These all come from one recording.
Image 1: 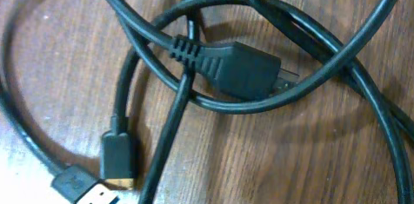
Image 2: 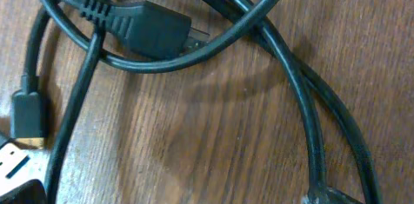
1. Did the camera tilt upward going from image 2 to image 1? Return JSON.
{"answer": "yes"}
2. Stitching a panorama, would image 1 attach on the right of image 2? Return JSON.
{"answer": "no"}
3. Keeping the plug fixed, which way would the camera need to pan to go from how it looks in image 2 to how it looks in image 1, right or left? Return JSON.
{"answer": "left"}
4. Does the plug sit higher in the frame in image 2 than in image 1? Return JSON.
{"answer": "yes"}
